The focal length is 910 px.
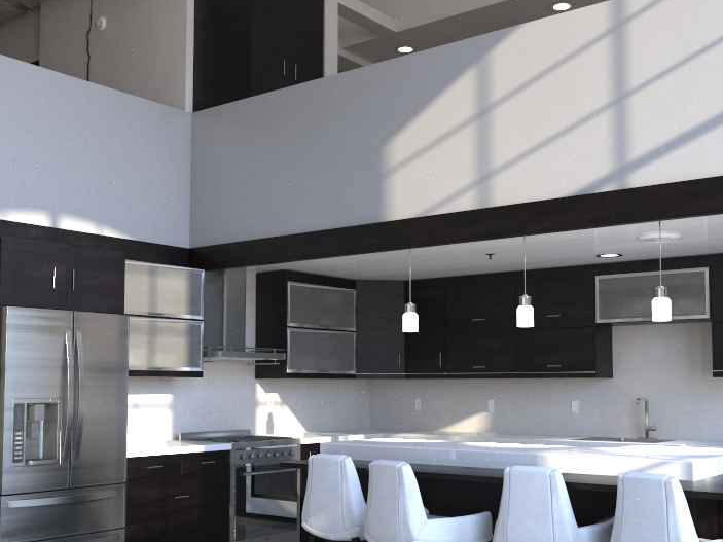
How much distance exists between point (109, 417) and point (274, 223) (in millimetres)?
1856

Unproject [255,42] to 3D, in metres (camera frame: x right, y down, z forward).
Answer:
(-0.82, -1.76, 7.22)

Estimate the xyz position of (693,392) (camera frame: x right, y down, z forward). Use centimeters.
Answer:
(259, 94, 698)

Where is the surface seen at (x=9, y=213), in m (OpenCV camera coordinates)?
(-2.33, -0.38, 6.17)

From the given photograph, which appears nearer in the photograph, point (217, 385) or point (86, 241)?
point (86, 241)

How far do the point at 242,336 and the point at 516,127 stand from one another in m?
2.95

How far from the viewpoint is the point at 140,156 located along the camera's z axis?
7.05m

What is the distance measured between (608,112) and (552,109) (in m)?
0.36

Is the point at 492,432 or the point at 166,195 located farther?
the point at 492,432

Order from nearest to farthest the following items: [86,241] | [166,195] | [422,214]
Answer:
[422,214] → [86,241] → [166,195]

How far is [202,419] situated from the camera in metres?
7.31

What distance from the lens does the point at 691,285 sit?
674 centimetres

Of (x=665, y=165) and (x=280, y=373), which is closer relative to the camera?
(x=665, y=165)

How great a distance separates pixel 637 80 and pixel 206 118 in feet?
11.7

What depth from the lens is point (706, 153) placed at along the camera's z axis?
4.79m

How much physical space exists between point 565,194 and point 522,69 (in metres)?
0.85

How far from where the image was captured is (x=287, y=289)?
768 centimetres

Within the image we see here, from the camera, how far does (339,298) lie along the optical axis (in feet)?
26.9

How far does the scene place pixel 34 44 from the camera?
9.19 metres

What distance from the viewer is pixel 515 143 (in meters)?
5.54

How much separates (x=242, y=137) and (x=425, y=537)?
12.6 ft

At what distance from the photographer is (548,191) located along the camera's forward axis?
17.6 feet

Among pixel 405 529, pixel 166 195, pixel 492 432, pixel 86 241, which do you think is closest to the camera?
pixel 405 529
